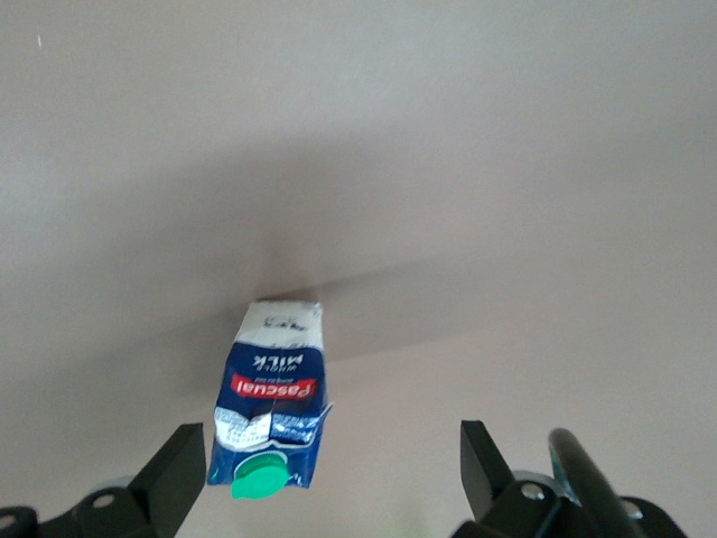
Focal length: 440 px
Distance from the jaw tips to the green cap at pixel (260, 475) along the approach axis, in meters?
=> 0.089 m
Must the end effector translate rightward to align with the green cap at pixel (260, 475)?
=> no
